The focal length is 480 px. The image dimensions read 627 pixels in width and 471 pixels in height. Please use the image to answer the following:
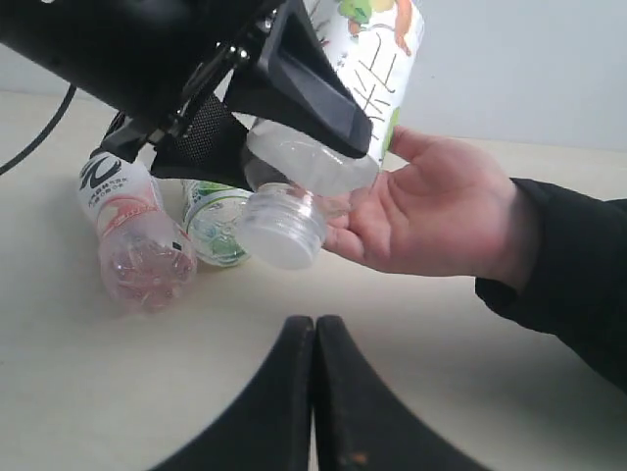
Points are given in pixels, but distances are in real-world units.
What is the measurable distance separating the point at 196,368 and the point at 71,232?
0.678 ft

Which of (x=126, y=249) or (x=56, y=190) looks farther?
(x=56, y=190)

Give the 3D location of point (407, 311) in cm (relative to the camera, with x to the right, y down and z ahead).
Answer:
(7.7, 7.7, 39.1)

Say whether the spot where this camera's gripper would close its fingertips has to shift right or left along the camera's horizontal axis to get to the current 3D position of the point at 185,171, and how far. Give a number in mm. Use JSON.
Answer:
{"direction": "left", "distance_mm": 65}

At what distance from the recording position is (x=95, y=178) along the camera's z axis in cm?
39.8

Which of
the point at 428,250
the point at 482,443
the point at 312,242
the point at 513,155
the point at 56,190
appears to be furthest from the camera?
the point at 513,155

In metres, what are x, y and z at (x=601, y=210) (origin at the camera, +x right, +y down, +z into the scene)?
(0.151, -0.003, 0.255)

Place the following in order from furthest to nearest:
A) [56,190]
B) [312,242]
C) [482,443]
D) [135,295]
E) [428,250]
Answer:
[56,190] > [135,295] > [482,443] > [428,250] > [312,242]

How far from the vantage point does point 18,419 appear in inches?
11.66

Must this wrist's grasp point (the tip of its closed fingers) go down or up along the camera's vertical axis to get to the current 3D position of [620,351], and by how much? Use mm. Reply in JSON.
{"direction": "down", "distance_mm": 34}

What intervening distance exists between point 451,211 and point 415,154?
0.139 ft

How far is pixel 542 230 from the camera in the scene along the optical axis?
257 mm

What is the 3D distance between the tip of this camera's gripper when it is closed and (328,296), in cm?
28.2

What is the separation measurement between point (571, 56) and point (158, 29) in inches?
22.52

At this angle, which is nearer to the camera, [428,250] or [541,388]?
[428,250]

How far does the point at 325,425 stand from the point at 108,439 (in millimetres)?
257

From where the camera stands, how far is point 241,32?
0.169 metres

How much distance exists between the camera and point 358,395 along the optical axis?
8.1 centimetres

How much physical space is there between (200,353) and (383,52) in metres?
0.240

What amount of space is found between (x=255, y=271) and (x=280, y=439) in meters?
0.357

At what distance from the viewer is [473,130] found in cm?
67.1

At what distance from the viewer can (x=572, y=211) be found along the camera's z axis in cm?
25.5

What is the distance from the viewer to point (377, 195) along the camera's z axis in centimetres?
28.4

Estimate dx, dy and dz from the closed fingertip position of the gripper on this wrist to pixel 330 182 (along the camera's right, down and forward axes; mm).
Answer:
(6, -48, 89)

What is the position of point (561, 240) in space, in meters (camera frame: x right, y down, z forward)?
(0.128, 0.013, 0.250)

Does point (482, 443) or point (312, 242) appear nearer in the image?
point (312, 242)

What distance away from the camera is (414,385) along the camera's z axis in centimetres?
33.4
